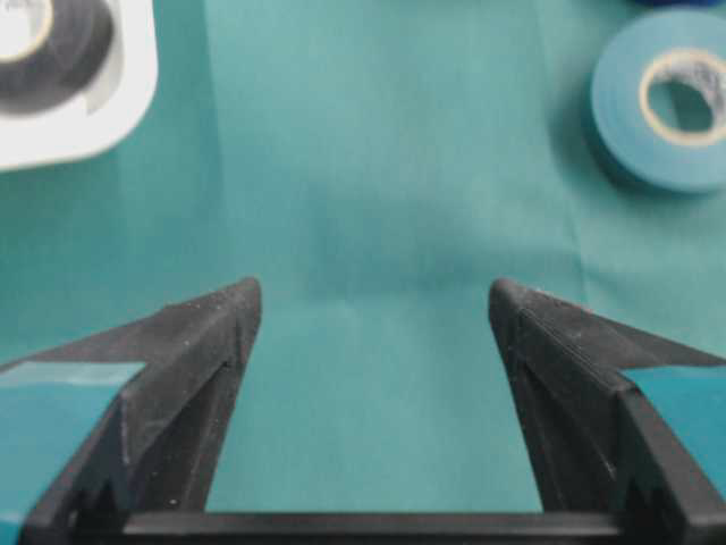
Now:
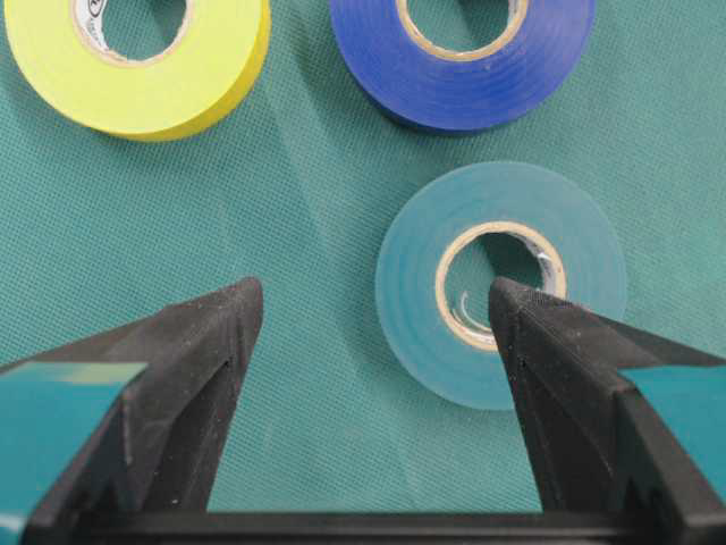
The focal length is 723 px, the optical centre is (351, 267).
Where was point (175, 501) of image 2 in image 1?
on the gripper
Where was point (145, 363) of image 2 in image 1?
on the gripper
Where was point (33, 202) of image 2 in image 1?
out of view
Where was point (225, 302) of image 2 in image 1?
on the gripper
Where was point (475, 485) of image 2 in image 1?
[630, 266]
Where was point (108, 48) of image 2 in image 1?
out of view
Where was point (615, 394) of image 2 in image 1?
on the gripper
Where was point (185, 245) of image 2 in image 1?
[439, 38]
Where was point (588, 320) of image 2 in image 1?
on the gripper
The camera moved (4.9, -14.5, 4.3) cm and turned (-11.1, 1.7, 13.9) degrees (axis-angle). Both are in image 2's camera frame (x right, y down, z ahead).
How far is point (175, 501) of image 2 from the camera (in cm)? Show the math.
In image 1: it moves with the camera, so can't triangulate
Depth by eye ≈ 12.4 cm
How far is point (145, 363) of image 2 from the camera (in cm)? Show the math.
In image 1: it moves with the camera, so can't triangulate
Depth by eye ≈ 10.6 cm
